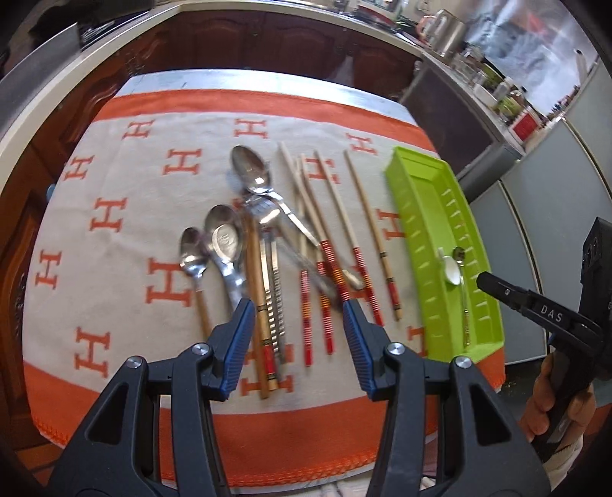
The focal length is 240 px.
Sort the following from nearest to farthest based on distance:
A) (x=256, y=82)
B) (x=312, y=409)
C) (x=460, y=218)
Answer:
1. (x=312, y=409)
2. (x=460, y=218)
3. (x=256, y=82)

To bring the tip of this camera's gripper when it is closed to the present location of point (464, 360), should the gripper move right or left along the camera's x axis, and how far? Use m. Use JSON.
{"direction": "right", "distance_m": 0.061}

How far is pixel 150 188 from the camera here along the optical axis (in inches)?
8.85

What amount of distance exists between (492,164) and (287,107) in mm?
688

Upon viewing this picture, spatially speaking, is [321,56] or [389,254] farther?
[321,56]

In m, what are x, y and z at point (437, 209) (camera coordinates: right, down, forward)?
(0.218, -0.049, 0.326)

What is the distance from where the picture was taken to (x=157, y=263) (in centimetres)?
19.4

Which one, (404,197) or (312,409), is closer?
(312,409)

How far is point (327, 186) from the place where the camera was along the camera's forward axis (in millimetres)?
286

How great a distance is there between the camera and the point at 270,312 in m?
0.200

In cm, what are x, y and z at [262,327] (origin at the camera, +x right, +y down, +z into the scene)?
(-3.3, 7.5, 19.1)

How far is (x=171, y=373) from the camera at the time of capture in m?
0.065

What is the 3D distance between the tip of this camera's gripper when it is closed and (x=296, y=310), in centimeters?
8.5

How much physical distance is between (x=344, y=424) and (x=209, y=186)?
11.16 inches

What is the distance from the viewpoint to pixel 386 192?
31.0 centimetres

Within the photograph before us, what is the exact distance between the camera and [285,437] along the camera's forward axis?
0.153m

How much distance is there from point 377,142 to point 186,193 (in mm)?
310

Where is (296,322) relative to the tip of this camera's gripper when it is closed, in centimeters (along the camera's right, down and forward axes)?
(-0.3, 4.0, 7.5)

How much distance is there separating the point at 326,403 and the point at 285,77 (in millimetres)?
547

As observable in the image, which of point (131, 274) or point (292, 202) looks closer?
point (131, 274)

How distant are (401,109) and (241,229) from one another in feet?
1.680

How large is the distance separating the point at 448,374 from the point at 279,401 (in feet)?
0.514

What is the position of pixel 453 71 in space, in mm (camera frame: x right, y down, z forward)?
(671, -740, 662)

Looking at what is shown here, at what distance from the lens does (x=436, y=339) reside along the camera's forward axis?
0.680 feet

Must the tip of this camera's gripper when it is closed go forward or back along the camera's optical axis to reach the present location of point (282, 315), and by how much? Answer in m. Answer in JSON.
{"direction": "forward", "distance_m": 0.074}

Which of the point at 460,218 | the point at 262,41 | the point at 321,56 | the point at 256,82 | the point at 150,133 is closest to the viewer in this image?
the point at 150,133

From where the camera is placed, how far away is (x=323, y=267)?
0.761 feet
